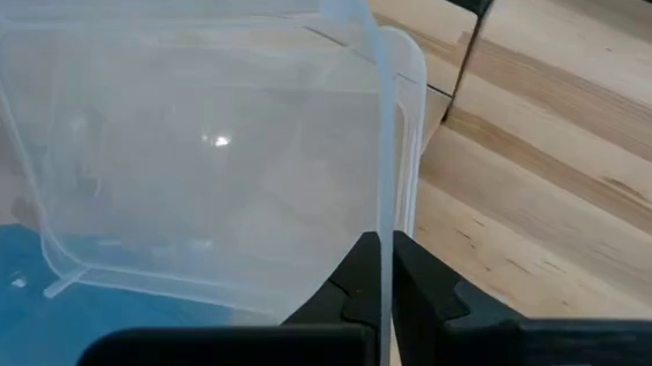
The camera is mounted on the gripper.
Question: Is the spot at 227,279 out past 0.1 meters from the camera? Return a boolean.
Answer: true

Question: What's the camera depth reading for the spot at 471,119, in meters? Answer in a sentence.
Answer: The camera sees the spot at 471,119 at a depth of 0.276 meters.

Question: How much distance separates the camera from the spot at 551,208, in meters? Answer in a sentence.
Answer: In this image, the depth of the spot at 551,208 is roughly 0.261 meters.

Question: From this vantage point, how far off is the spot at 161,4, in meters? Answer in a sentence.
Answer: From where the picture was taken, the spot at 161,4 is about 0.270 meters away.

Question: Guess how far the spot at 468,54 is from the lens. Give it in meters. Answer in a sentence.
Answer: The spot at 468,54 appears at a camera distance of 0.278 meters.

